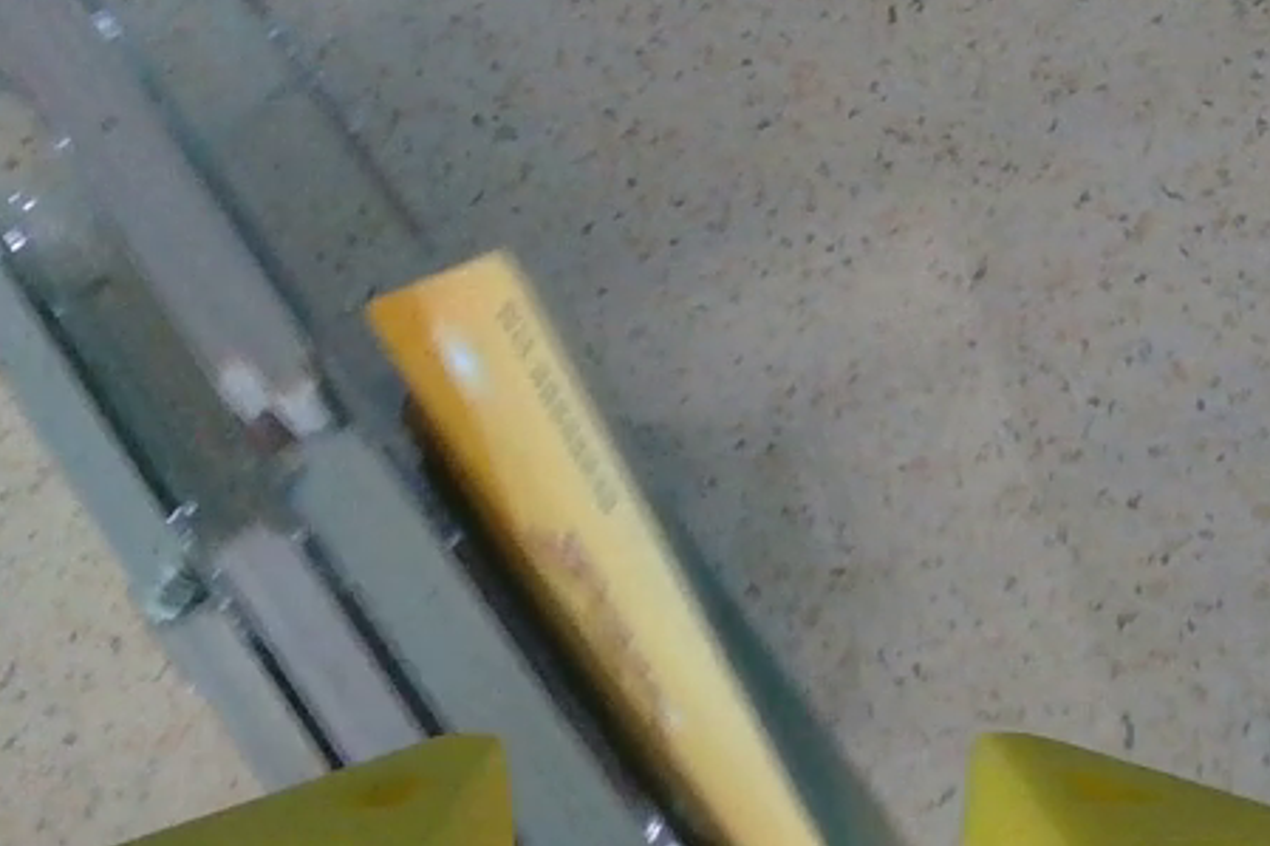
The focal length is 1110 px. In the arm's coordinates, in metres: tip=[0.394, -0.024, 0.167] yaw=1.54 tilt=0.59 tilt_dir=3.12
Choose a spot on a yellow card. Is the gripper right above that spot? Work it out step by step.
Yellow card: at (603, 595)
Where the gripper would land: (737, 724)
Gap right in the image ≈ -0.016 m
Gap up in the image ≈ 0.014 m
Image right, in the arm's axes = (cos(yaw), sin(yaw)) = (cos(1.54), sin(1.54)) = (0.031, 1.000)
Image up, in the arm's axes = (-sin(yaw), cos(yaw)) = (-1.000, 0.031)
Move = gap right · image right + gap up · image up = -0.016 · (0.031, 1.000) + 0.014 · (-1.000, 0.031) = (-0.014, -0.016) m
Target = tip + move = (0.394, -0.024) + (-0.014, -0.016) = (0.380, -0.040) m
Length of the move = √((-0.014)² + (-0.016)²) = 0.021 m
Lined up (within 0.02 m)? 0.021 ≥ 0.02, so no
